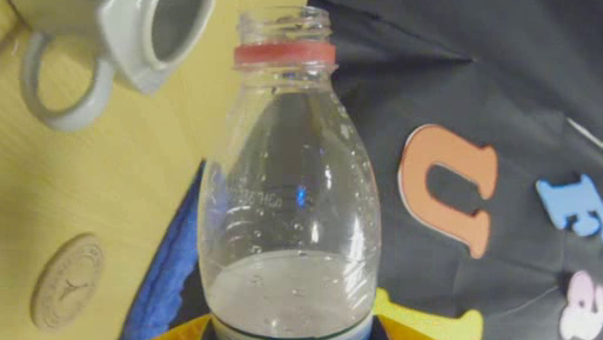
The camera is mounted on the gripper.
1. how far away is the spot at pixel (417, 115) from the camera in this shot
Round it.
0.94m
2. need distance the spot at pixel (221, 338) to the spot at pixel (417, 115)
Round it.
0.92m
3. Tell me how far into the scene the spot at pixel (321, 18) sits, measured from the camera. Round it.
0.11m
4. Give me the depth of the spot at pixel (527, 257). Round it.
0.86m
